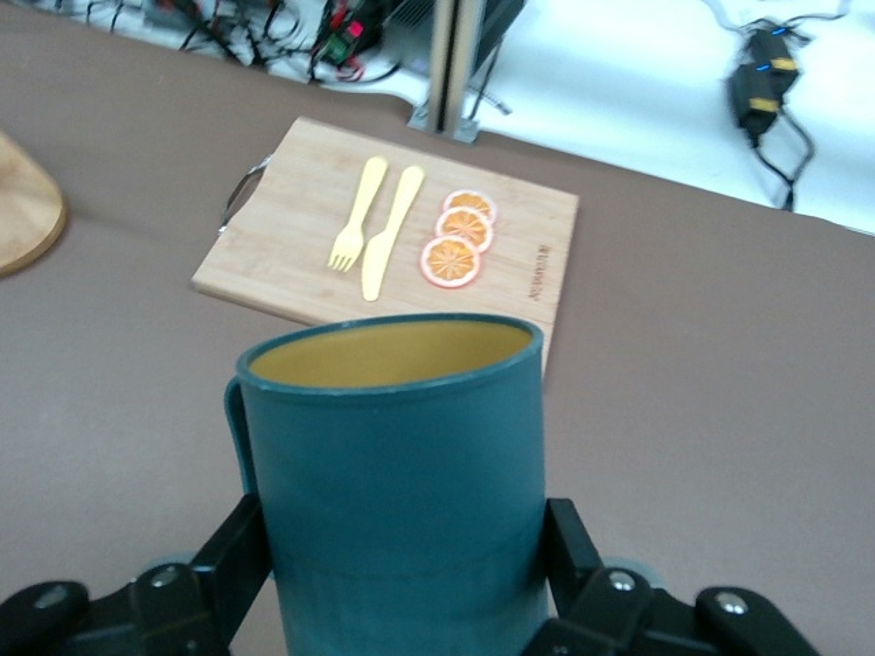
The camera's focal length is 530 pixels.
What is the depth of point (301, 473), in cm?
11.0
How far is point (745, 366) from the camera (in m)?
0.508
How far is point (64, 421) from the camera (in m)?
0.416
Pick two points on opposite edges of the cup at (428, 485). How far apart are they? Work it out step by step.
Real size ≈ 8.3 cm
Opposite edges: (243, 487), (544, 484)
Apparent size = √((544 − 243)² + (487 − 484)²) = 301 px
